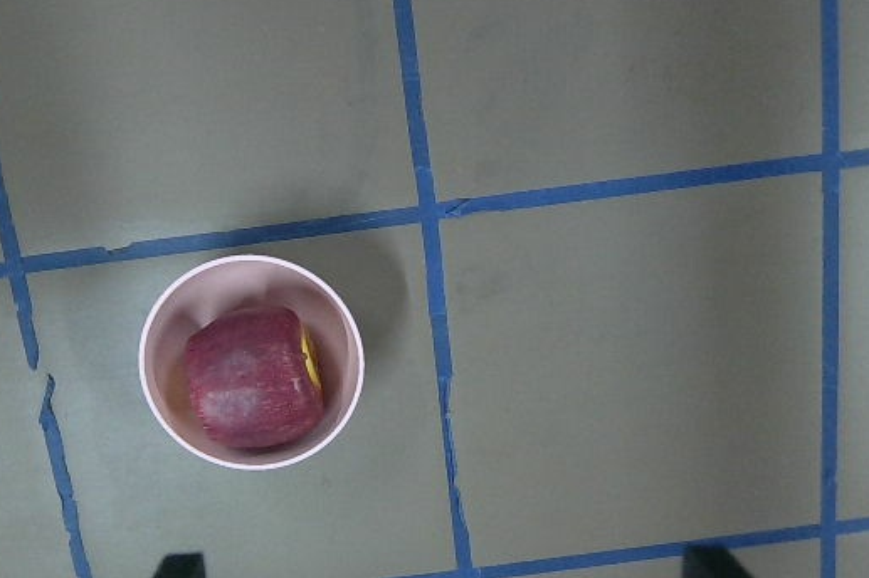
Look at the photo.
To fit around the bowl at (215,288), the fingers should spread 4.7 in.
